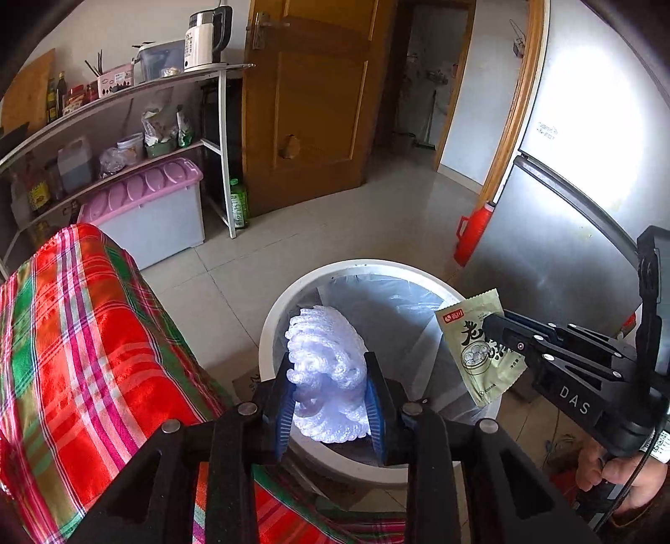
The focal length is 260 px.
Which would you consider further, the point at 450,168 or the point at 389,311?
the point at 450,168

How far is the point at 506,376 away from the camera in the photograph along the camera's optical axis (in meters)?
0.151

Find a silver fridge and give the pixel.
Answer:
(586, 188)

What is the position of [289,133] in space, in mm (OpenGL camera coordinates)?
(-190, 710, -980)

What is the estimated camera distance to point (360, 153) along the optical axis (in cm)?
133.7

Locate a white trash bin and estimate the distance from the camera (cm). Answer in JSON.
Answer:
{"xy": [293, 293], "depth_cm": 25.6}

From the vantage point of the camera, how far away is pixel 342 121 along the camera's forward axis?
1107mm

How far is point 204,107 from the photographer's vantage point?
2.680 ft

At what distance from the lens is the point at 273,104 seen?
82.9cm

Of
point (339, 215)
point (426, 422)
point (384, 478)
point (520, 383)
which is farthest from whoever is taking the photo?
point (339, 215)

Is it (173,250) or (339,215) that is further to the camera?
(339,215)

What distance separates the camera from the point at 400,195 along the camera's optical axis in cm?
156.7

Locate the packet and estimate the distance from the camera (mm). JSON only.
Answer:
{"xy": [481, 347], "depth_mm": 162}

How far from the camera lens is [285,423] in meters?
0.077

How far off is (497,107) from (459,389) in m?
2.347

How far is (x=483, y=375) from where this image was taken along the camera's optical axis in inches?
6.19

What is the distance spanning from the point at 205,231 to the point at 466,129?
2.208 m

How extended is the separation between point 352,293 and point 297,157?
102.9 cm

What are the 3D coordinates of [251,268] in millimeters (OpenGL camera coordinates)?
(-305, 94, -937)

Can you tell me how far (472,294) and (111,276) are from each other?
803mm

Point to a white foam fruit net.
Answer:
(325, 360)
